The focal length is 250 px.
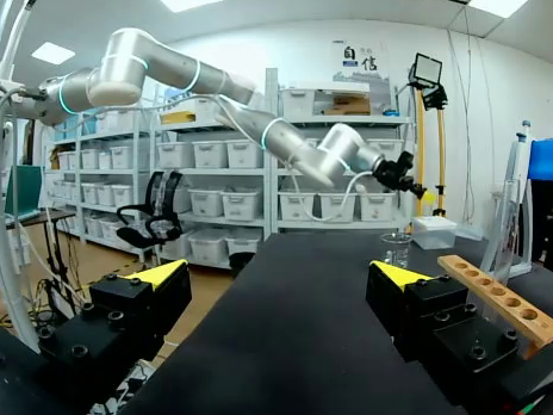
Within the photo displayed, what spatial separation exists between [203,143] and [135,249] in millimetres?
1431

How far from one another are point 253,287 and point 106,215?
3.118 metres

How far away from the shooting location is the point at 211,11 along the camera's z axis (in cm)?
199.3

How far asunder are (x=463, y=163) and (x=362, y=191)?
1358 millimetres

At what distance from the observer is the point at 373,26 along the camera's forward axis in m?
2.064

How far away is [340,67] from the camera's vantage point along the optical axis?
2216 millimetres

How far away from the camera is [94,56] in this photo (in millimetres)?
2491

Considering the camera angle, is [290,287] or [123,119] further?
[123,119]

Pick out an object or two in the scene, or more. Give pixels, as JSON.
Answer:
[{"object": "rack", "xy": [496, 304]}]

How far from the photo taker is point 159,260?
7.805 ft

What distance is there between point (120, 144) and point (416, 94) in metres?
3.289

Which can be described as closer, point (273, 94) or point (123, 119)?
point (273, 94)

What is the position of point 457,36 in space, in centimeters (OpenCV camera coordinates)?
(215.2, -192.4, 185.7)

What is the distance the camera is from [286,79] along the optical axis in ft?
7.661

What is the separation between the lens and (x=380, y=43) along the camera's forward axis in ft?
6.848

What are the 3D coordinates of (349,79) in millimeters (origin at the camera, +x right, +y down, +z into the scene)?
(743, -1272, 2217)

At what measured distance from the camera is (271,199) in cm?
202.5
